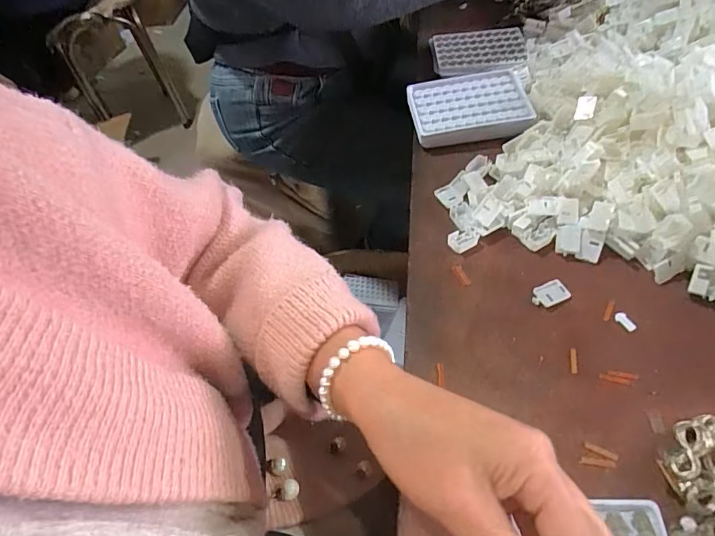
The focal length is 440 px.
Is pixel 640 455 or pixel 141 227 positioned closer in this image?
pixel 141 227

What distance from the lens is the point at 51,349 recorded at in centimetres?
18.0

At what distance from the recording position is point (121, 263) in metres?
0.21

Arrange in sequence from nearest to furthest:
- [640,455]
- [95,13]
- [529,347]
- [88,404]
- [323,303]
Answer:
[88,404]
[323,303]
[640,455]
[529,347]
[95,13]

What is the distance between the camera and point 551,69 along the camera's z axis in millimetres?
543

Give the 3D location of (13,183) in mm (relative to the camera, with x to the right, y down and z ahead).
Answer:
(-132, -33, 170)

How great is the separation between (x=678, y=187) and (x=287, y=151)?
0.64 m

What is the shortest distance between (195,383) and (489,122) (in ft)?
1.38

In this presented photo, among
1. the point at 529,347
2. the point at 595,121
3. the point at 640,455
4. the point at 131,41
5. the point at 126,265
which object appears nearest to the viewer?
the point at 126,265

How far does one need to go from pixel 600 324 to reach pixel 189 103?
81.51 inches

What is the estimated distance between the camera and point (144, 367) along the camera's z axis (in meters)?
0.23

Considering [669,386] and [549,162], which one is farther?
[549,162]

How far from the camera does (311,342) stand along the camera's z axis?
26.3 centimetres

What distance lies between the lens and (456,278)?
1.359 ft

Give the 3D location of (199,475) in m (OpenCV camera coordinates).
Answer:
(-0.080, 0.104, 0.224)

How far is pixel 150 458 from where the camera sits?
0.20 meters

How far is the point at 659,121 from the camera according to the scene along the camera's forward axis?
0.43 metres

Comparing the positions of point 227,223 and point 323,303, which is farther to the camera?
point 227,223

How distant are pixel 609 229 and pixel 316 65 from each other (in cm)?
56.8

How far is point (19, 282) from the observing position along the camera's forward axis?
18.2cm

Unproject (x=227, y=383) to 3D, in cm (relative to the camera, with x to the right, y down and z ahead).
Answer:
(-8.8, 7.8, 30.3)

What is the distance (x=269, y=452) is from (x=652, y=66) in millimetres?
545
